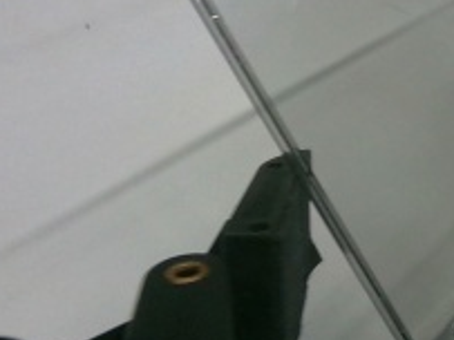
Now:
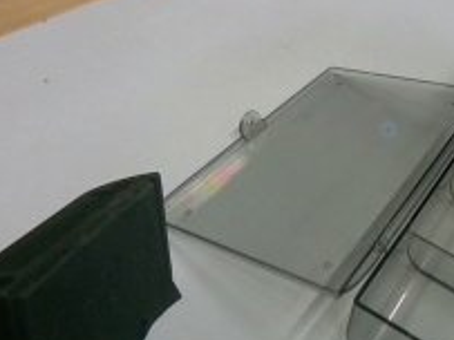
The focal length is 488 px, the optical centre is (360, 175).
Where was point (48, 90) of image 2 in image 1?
[86, 37]
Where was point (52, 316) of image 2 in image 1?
on the gripper
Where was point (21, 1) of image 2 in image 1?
out of view
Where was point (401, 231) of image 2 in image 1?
out of view
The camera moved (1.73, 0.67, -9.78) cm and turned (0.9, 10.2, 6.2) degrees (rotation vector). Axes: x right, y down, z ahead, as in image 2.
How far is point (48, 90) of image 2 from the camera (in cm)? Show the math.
Same point in image 1: (86, 37)
Lens distortion: small
Without the rotation = (86, 37) rotated by (-0.9, -10.2, -6.2) degrees = (-56, 67)
Shift in x = -56 − 48 = -104 px
Pixels from centre = -56 − 360 = -416 px
Depth = (focal length × move right − pixels from centre × move ahead) ÷ shift = (488 × 1.73 − (-416) × (-9.78)) ÷ (-104) = (844.24 − 4068.48) ÷ (-104) = -3224.24 ÷ (-104) = 31.0 cm
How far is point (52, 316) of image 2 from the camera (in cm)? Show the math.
Same point in image 1: it moves with the camera, so can't triangulate
Depth by eye ≈ 6.0 cm
